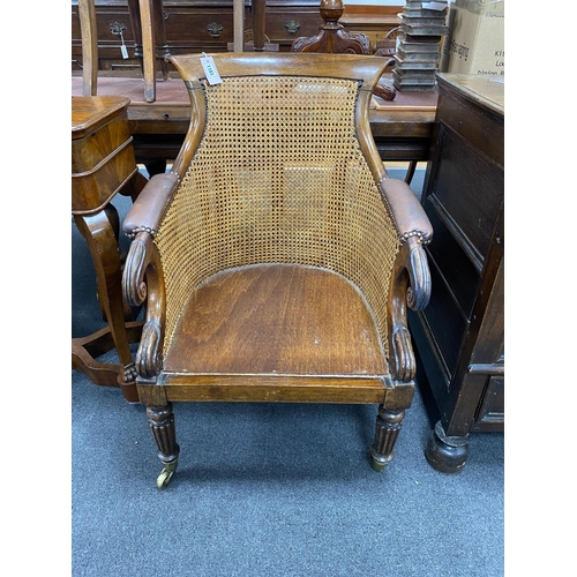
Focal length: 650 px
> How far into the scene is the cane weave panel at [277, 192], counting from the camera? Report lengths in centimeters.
166.1
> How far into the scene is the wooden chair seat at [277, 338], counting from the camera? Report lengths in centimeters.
146.1
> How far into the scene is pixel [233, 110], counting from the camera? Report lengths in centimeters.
156.4
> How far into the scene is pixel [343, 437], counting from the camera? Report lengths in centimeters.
173.0
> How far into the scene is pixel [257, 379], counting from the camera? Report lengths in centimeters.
137.2
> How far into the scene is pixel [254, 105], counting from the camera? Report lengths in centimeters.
157.0
